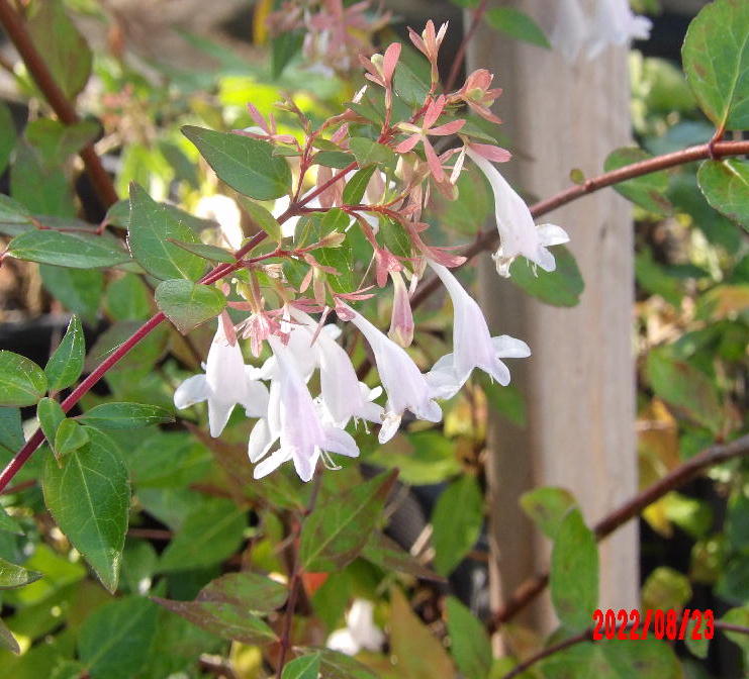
the flower cluster at column 324, row 268 camera distance (m): 0.175
the white tubular flower at column 297, row 423 camera distance (m): 0.179
the green leaf at column 91, row 502 camera distance (m): 0.179
pixel column 411, row 392 camera distance (m): 0.185
pixel column 319, row 219 camera distance (m): 0.184
pixel column 727, row 109 camera distance (m): 0.205
camera depth of pixel column 644, row 194 (m): 0.233
